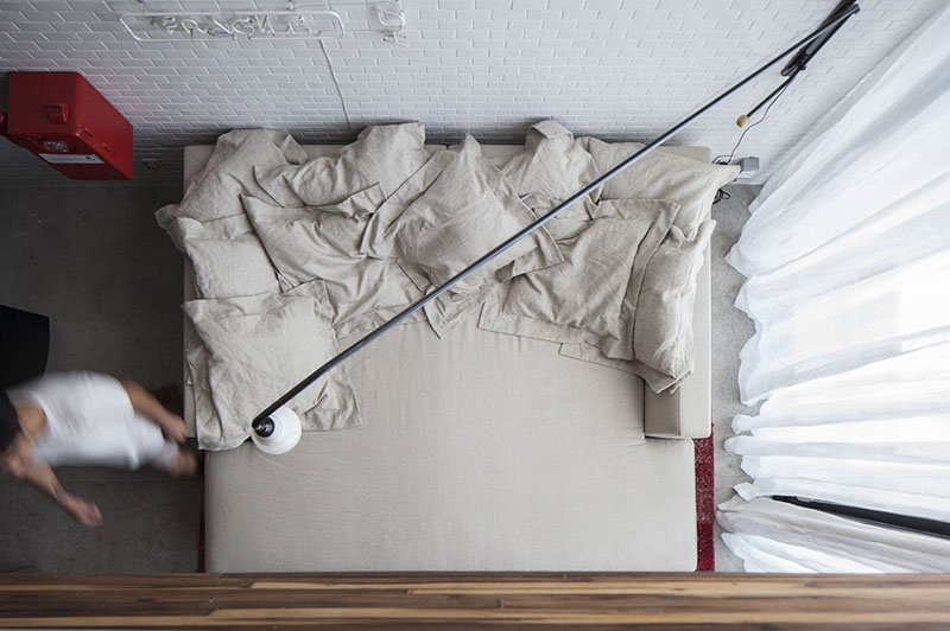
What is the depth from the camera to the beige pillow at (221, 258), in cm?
198.8
